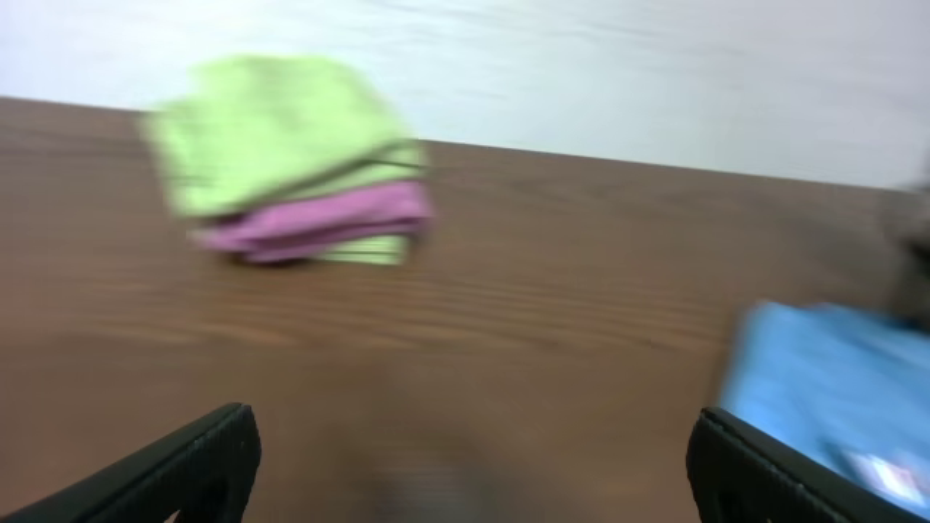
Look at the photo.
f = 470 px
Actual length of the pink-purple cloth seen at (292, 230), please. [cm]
About 15.7 centimeters.
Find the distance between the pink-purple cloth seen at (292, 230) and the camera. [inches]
About 12.4 inches.
